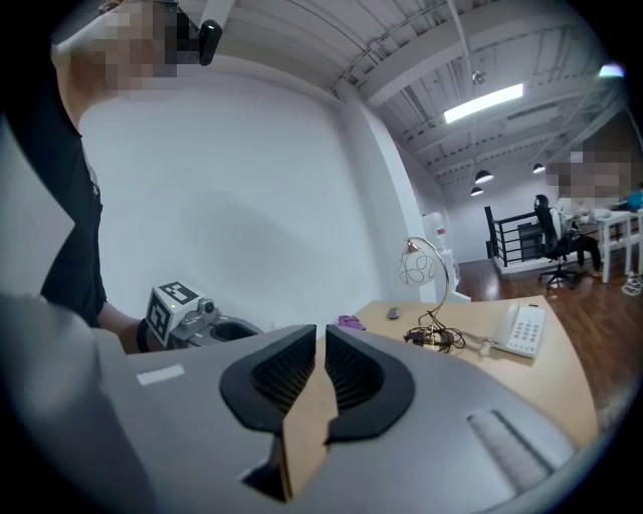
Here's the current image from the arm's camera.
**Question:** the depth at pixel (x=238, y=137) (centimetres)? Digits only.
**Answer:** 61.5

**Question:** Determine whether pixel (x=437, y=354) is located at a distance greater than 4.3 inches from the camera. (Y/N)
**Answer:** N.

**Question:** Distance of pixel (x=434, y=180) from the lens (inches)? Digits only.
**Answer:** 153.4

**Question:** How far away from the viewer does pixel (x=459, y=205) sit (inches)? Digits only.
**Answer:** 152.4

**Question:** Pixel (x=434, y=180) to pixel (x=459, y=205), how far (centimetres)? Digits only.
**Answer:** 121.7

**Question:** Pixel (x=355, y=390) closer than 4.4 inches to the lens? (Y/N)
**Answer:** Y.

